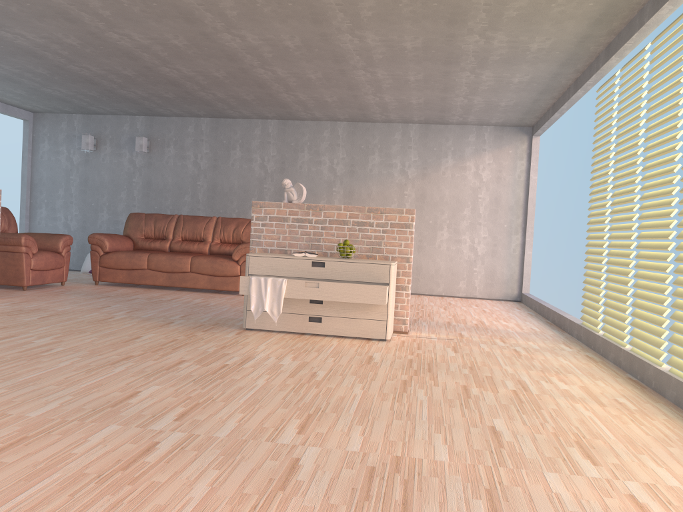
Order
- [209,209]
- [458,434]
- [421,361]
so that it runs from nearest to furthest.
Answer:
[458,434], [421,361], [209,209]

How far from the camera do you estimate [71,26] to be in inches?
201

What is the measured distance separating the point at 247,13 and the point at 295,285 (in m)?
2.13

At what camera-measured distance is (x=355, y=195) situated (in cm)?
869

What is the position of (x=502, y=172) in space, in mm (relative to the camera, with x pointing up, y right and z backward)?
(1186, 2282, -8380)

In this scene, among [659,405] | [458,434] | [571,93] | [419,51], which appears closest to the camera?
[458,434]

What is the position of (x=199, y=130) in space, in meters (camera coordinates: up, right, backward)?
(1.92, -2.16, -9.01)

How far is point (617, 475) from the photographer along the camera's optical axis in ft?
6.93

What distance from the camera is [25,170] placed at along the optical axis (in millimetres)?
9345

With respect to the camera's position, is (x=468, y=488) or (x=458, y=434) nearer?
(x=468, y=488)

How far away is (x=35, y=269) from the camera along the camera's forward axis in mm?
6592

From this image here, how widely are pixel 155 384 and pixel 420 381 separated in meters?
1.44

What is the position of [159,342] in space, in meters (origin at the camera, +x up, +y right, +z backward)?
(-0.59, -1.24, -4.05)

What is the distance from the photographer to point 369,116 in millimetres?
8188

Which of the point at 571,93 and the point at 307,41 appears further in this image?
the point at 571,93

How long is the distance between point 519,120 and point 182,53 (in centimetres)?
449

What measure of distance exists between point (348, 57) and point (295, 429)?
13.3ft

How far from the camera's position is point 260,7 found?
174 inches

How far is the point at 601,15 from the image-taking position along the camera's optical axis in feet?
13.8

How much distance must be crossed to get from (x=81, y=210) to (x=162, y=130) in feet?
5.98

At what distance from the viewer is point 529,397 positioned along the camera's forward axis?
3.12m

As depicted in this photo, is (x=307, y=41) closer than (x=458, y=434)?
No

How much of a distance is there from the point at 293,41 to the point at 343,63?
2.33 feet
